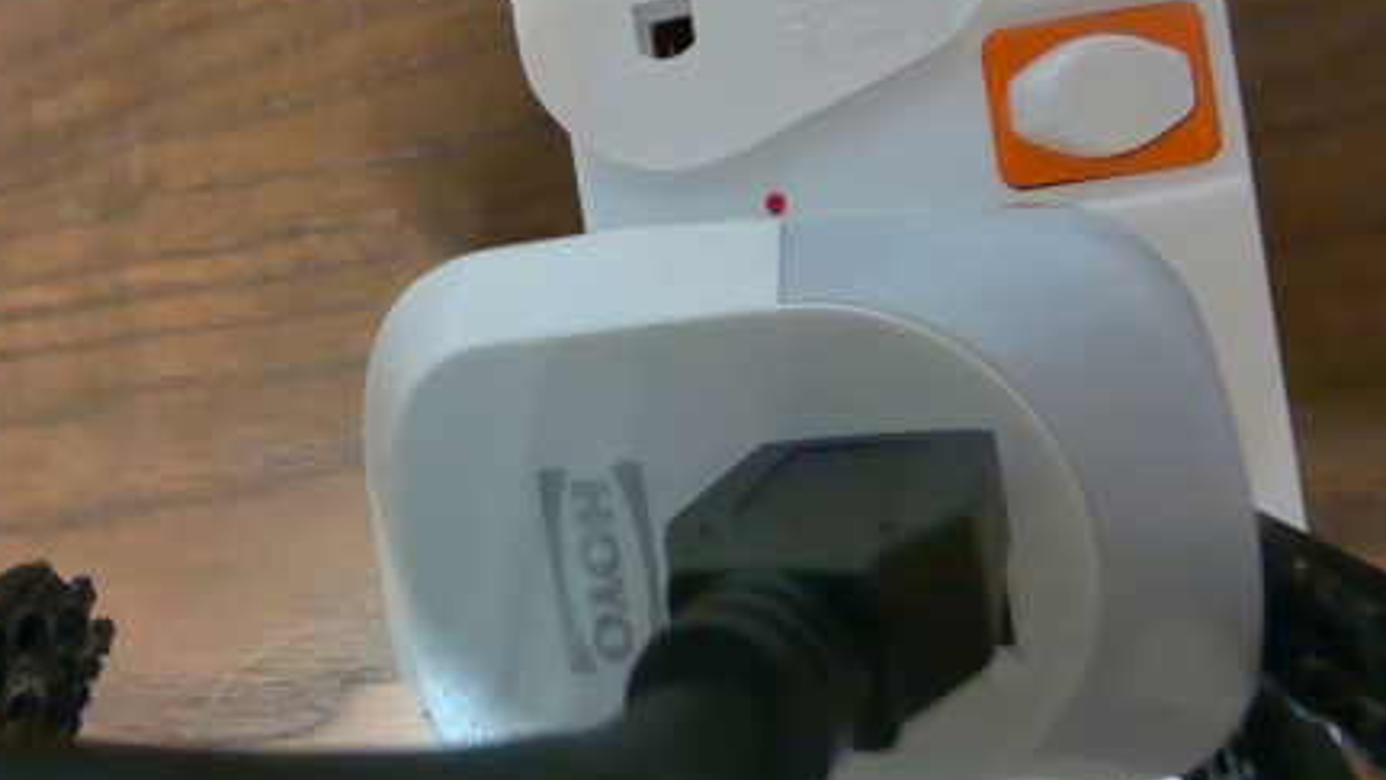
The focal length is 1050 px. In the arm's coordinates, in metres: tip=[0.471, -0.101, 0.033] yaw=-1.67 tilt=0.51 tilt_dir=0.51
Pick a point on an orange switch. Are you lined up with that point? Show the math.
Orange switch: at (1098, 101)
Spot straight below the gripper: (559, 624)
Offset right in the picture ≈ 0.047 m
Offset up in the picture ≈ 0.049 m
Picture right, in the arm's axes = (cos(yaw), sin(yaw)) = (cos(-1.67), sin(-1.67)) = (-0.099, -0.995)
Picture up, in the arm's axes = (-sin(yaw), cos(yaw)) = (0.995, -0.099)
Move = offset right × picture right + offset up × picture up = 0.047 × (-0.099, -0.995) + 0.049 × (0.995, -0.099) = (0.044, -0.052) m
Goal = tip + move = (0.471, -0.101) + (0.044, -0.052) = (0.515, -0.153) m
Distance to move = √(0.044² + (-0.052)²) = 0.068 m
Lined up (within 0.02 m)? 0.068 ≥ 0.02, so no
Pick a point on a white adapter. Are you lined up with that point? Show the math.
White adapter: at (989, 361)
Spot straight below the gripper: (559, 624)
Offset right in the picture ≈ 0.035 m
Offset up in the picture ≈ 0.028 m
Picture right, in the arm's axes = (cos(yaw), sin(yaw)) = (cos(-1.67), sin(-1.67)) = (-0.099, -0.995)
Picture up, in the arm's axes = (-sin(yaw), cos(yaw)) = (0.995, -0.099)
Move = offset right × picture right + offset up × picture up = 0.035 × (-0.099, -0.995) + 0.028 × (0.995, -0.099) = (0.024, -0.038) m
Goal = tip + move = (0.471, -0.101) + (0.024, -0.038) = (0.495, -0.139) m
Distance to move = √(0.024² + (-0.038)²) = 0.045 m
Lined up (within 0.02 m)? 0.045 ≥ 0.02, so no
